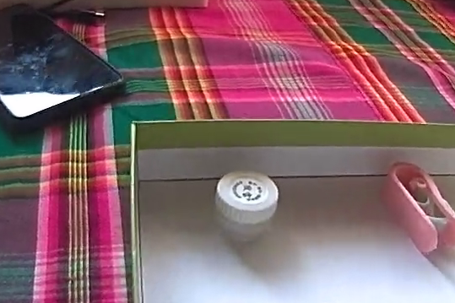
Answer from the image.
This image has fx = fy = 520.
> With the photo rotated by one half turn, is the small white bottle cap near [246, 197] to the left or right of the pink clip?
right
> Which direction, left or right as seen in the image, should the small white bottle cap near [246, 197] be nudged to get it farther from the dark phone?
right
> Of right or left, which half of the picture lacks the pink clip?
left
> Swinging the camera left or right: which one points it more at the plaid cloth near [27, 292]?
left
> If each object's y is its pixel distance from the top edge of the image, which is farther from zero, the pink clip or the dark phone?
the pink clip
